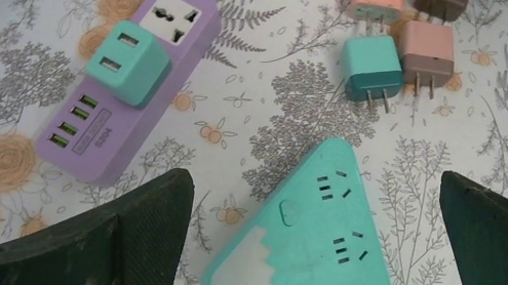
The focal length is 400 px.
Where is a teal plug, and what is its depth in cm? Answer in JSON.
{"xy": [131, 63], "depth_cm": 23.4}
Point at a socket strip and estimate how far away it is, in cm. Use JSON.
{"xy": [92, 137], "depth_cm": 26.5}
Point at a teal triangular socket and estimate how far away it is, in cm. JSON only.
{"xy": [302, 271], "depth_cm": 24.9}
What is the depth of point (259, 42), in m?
0.33
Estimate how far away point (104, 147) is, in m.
0.26
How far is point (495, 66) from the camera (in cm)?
35.1
